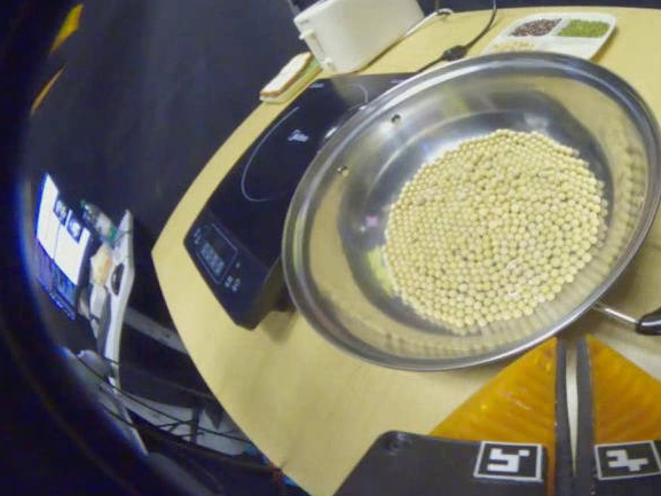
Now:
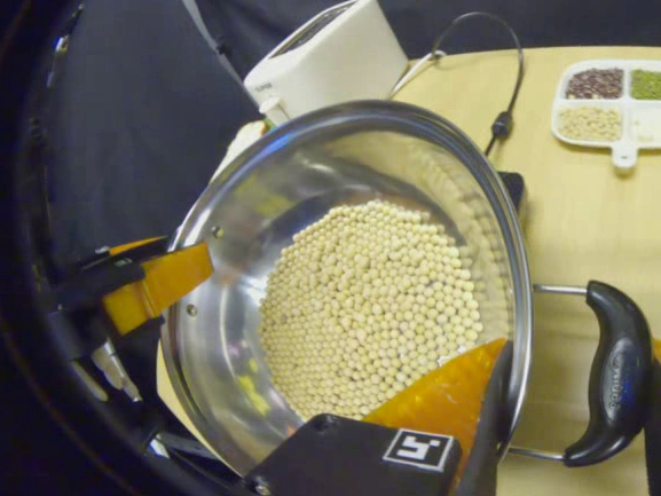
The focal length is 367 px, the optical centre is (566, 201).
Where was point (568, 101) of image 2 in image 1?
[506, 38]
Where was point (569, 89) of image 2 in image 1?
[513, 31]
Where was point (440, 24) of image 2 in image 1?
out of view
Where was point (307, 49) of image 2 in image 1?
[335, 0]
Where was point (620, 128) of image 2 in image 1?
hidden
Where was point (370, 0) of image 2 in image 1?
out of view
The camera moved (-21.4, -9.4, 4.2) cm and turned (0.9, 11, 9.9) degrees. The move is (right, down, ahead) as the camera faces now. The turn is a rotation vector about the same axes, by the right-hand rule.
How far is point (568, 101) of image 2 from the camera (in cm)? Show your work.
Match in image 1: (506, 38)
Lens distortion: too large to triangulate
Depth ~ 39.1 cm
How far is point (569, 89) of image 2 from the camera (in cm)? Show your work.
Match in image 1: (513, 31)
Lens distortion: too large to triangulate
Depth ~ 41.0 cm
